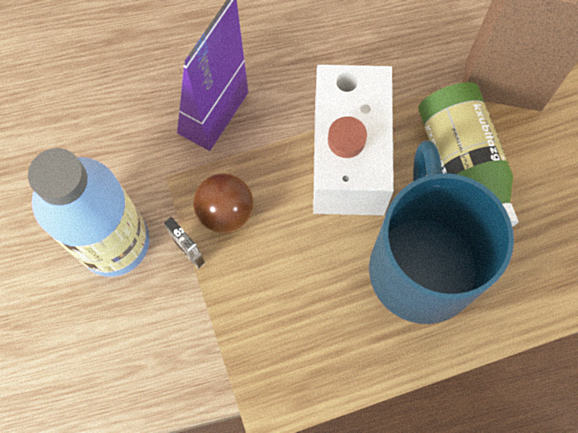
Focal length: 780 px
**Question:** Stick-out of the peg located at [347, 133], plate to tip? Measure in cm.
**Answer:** 1.1

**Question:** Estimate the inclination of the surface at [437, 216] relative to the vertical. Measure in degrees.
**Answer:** 0

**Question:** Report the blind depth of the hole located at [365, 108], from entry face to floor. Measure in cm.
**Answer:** 0.4

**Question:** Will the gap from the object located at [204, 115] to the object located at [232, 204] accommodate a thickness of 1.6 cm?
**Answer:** Yes.

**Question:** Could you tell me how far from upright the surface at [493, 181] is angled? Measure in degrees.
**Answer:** 63

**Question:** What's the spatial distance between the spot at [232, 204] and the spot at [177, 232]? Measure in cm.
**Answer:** 4.4

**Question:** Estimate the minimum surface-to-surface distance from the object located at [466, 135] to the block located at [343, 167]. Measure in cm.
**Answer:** 2.3

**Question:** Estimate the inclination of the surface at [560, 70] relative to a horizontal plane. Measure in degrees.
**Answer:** 90

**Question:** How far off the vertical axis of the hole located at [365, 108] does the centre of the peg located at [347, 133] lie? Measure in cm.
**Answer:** 2.7

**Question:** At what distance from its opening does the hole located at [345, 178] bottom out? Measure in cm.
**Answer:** 0.8

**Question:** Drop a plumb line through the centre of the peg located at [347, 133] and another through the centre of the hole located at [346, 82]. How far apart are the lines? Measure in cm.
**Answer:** 4.4

